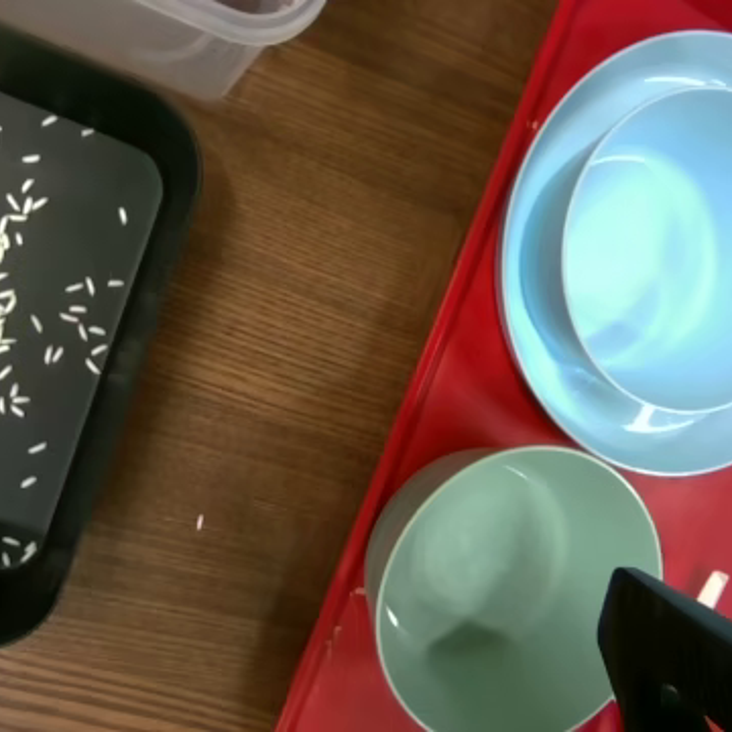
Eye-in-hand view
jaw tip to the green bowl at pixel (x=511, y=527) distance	8.7 in.
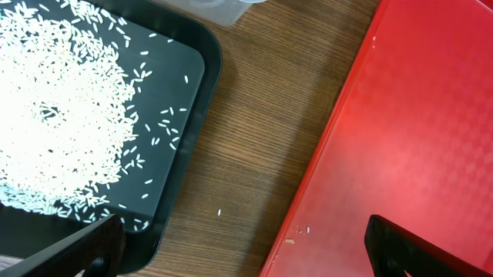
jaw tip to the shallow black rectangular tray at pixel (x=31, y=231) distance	7.4 in.
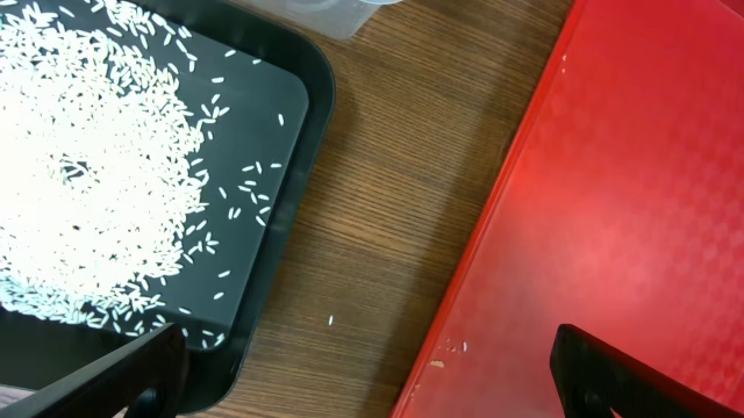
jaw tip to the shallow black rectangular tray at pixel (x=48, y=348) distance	7.4 in.
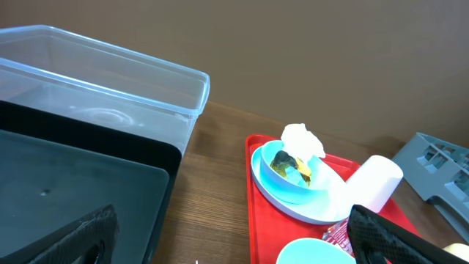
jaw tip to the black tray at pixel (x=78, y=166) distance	11.3 in.
